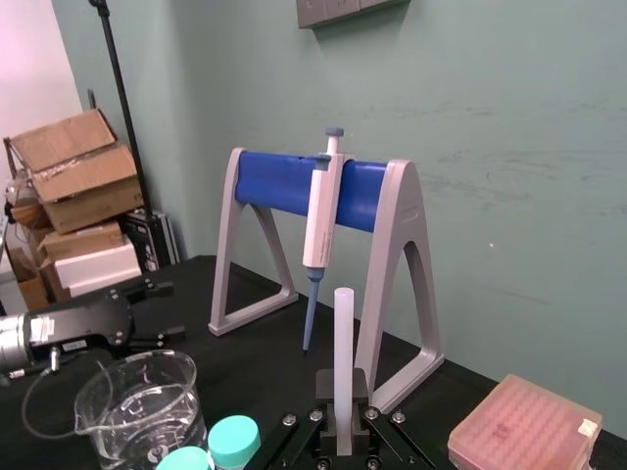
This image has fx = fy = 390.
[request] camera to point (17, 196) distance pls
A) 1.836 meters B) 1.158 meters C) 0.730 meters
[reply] A)
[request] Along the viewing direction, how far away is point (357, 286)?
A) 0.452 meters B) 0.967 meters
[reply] B)
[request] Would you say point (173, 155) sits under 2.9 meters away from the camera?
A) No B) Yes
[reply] B)
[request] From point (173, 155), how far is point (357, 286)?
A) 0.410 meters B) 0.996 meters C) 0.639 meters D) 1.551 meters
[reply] B)
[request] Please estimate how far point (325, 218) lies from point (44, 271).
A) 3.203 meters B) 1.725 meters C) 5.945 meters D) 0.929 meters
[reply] B)
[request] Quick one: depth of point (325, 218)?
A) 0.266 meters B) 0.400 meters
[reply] B)
